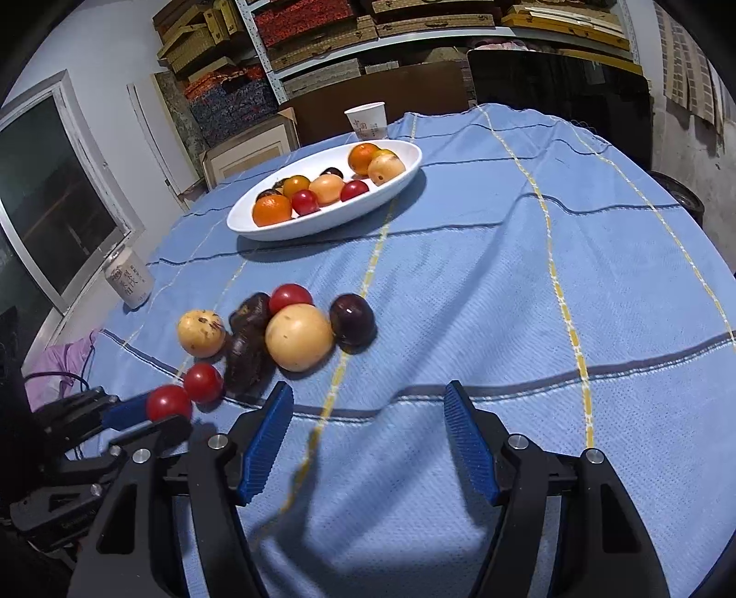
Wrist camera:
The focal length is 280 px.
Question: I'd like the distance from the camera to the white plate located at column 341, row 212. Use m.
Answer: about 0.241 m

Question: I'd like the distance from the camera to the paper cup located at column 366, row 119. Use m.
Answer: about 0.405 m

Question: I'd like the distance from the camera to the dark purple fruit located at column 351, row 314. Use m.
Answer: about 0.165 m

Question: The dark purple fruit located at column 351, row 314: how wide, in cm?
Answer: about 2.6 cm

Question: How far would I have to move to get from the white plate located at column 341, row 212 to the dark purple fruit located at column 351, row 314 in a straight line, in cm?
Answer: about 11.9 cm

